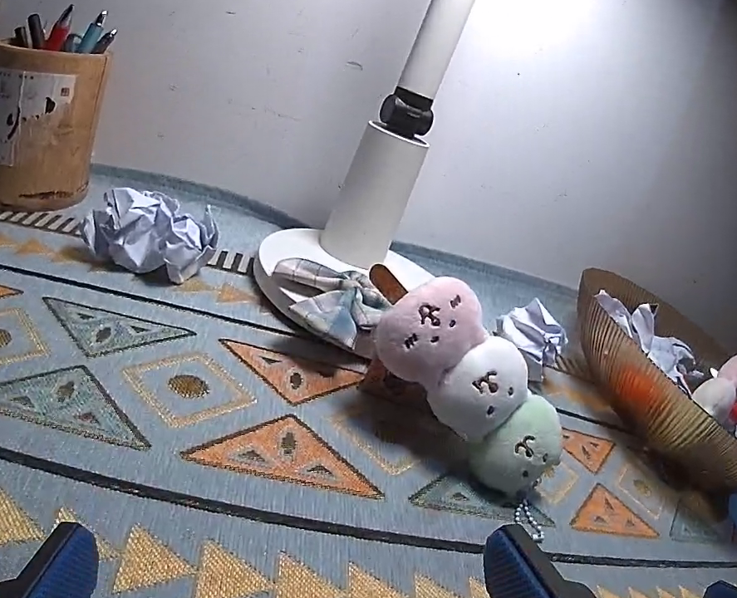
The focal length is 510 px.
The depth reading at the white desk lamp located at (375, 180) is 34.4 centimetres.
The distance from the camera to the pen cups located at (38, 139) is 28.3 centimetres.
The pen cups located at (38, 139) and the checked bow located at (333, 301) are 23.0 centimetres apart.
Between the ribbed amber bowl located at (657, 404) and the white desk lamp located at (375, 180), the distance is 24.2 centimetres.
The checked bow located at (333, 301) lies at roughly 28.0 centimetres from the camera.
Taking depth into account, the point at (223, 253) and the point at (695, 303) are 52.2 centimetres apart.
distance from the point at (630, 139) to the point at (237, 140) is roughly 35.8 centimetres
